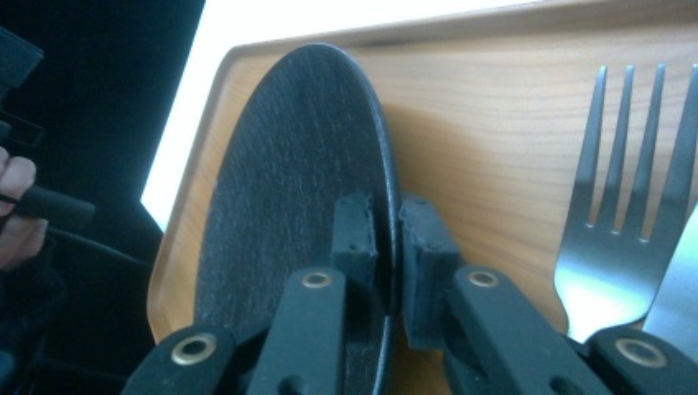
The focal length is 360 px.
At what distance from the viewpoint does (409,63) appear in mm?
166

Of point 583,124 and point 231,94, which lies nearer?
point 583,124

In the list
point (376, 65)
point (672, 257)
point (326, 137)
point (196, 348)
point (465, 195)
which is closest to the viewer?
point (196, 348)

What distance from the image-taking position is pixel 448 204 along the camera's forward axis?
13.5cm

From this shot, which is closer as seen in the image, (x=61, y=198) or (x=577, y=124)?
(x=577, y=124)

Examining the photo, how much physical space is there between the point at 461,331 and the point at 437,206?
0.240ft

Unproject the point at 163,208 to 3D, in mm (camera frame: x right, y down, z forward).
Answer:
(-212, 12, 409)

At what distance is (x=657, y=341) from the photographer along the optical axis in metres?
0.056

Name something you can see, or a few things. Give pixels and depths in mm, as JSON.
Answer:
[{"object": "fork", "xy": [609, 267], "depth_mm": 92}]

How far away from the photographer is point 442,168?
140mm

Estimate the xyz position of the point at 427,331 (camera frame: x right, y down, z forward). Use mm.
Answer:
(17, 29, 77)

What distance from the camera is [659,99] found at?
93 millimetres

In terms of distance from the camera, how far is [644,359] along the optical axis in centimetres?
5.3

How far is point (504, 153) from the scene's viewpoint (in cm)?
12.3

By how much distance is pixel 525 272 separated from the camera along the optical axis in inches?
4.30
